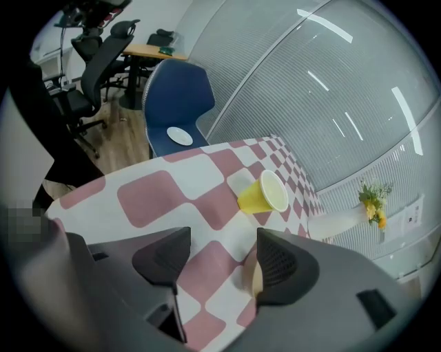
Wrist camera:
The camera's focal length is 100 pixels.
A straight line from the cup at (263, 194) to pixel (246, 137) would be 952 millimeters long.
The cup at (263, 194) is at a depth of 159 millimeters.
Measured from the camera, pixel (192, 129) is 763 millimeters away.
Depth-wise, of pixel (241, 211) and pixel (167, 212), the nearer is pixel (167, 212).
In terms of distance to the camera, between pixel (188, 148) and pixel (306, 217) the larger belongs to pixel (188, 148).
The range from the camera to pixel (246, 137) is 990 millimeters.
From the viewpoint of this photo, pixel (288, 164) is 533 millimeters away.
